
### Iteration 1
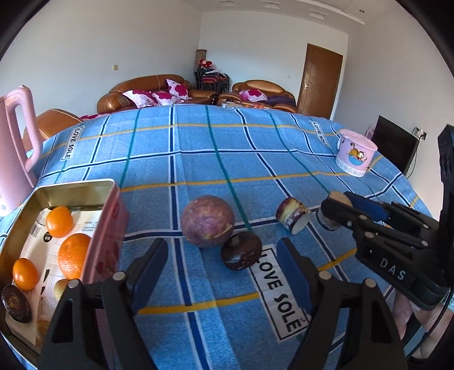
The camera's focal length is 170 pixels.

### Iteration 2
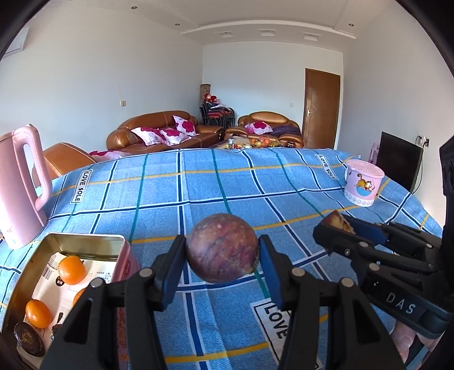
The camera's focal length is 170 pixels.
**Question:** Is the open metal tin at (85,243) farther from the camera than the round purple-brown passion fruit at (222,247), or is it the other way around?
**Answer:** The open metal tin

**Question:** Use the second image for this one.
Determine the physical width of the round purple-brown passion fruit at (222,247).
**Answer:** Roughly 4.6 cm

